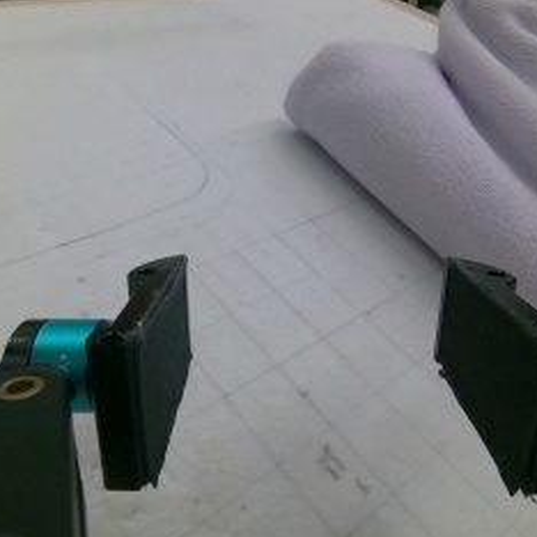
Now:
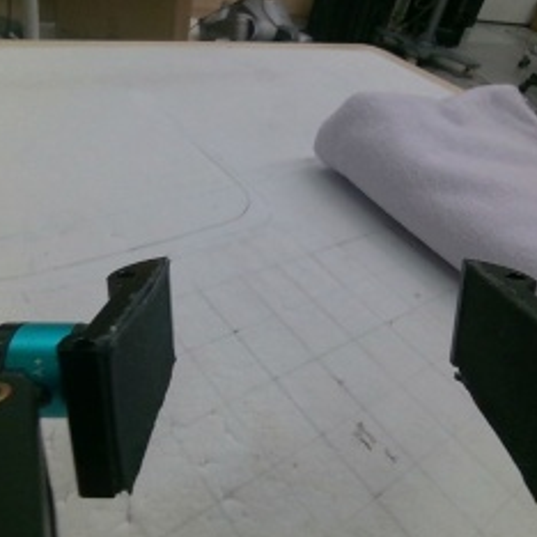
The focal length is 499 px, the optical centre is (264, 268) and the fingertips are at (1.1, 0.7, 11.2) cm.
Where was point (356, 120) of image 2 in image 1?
[328, 75]
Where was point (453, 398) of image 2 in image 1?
[438, 404]
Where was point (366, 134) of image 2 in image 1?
[338, 90]
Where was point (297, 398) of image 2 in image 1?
[250, 419]
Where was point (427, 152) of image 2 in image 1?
[408, 108]
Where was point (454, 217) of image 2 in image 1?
[440, 184]
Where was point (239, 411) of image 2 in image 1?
[179, 442]
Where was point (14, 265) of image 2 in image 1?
out of view
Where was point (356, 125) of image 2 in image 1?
[328, 80]
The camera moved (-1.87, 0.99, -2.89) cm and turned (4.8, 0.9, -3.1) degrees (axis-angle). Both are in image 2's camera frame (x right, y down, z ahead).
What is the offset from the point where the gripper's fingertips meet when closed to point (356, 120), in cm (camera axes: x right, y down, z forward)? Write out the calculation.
Match in image 1: (328, 75)
Lens distortion: small
Corrected for the turn = (328, 75) rotated by (-4.8, -0.9, 3.1) degrees = (327, 125)
Disparity in x = 327 - 356 = -29 px
Pixels from centre = 327 - 264 = 63 px
Depth = (focal length × move right - pixels from centre × move ahead) / disparity = (499 × (-1.87) - 63 × (-2.89)) / (-29) = (-933.13 - (-182.07)) / (-29) = -751.06 / (-29) = 25.9 cm
Right of the camera = (x - centre x) × depth / focal length = (356 - 264) × 25.9 / 499 = 4.8 cm
Down from the camera = (y - centre y) × depth / focal length = (120 - 268) × 25.9 / 499 = -7.7 cm
Offset = (right, down, depth) - fingertips = (4.8, -7.7, 25.9) - (1.1, 0.7, 11.2) = (3.7, -8.4, 14.7) cm
Between the fingers? no
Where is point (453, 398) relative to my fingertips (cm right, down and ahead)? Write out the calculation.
Match in image 1: (438, 404)
Lens distortion: small
Corrected for the turn = (438, 404) rotated by (-4.8, -0.9, 3.1) degrees = (425, 459)
Disparity in y = 459 - 398 = 61 px
Pixels from centre = 459 - 268 = 191 px
Depth = (focal length × move down - pixels from centre × move ahead) / disparity = (499 × 0.99 - 191 × (-2.89)) / 61 = (494.01 - (-551.99)) / 61 = 1046 / 61 = 17.1 cm
Right of the camera = (x - centre x) × depth / focal length = (453 - 264) × 17.1 / 499 = 6.5 cm
Down from the camera = (y - centre y) × depth / focal length = (398 - 268) × 17.1 / 499 = 4.5 cm
Offset = (right, down, depth) - fingertips = (6.5, 4.5, 17.1) - (1.1, 0.7, 11.2) = (5.4, 3.8, 5.9) cm
Between the fingers? no
